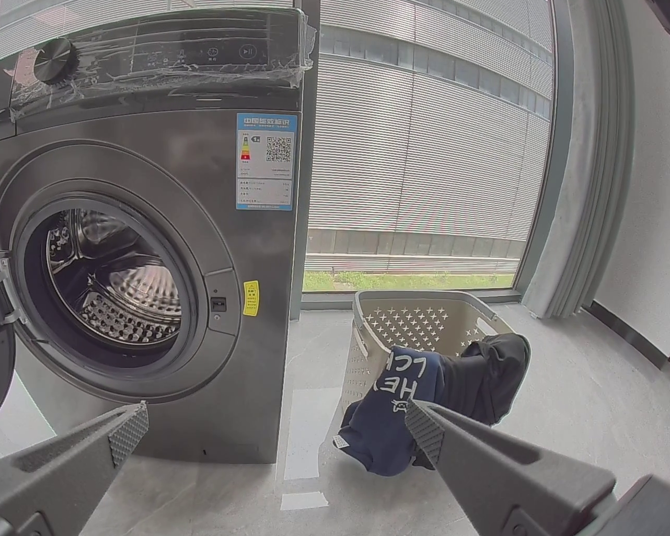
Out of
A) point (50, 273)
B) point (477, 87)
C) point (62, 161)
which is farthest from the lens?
point (477, 87)

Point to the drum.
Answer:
(113, 289)

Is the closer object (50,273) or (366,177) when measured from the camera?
(50,273)

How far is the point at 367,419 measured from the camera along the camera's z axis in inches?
20.74

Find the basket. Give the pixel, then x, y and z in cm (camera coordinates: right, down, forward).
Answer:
(418, 324), at (24.8, 16.2, 79.4)

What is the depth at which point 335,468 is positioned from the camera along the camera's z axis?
0.58 m

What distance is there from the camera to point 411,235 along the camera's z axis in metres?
1.35

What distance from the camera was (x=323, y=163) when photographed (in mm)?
1086

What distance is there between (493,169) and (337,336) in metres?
1.16

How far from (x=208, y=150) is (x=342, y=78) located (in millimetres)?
955

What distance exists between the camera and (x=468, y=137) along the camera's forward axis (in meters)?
1.22

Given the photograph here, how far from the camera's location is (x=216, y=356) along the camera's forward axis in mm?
385

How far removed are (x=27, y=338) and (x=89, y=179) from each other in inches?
14.20

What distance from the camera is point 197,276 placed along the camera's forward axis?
329 millimetres

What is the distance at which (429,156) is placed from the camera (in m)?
1.20

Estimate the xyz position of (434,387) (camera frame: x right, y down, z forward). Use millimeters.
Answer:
(197, 223, 496)

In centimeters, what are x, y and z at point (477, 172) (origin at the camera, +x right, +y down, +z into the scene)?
(73.6, -47.1, 130.8)

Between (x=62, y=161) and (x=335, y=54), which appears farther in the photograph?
(x=335, y=54)

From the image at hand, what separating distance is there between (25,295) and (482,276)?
1933 millimetres
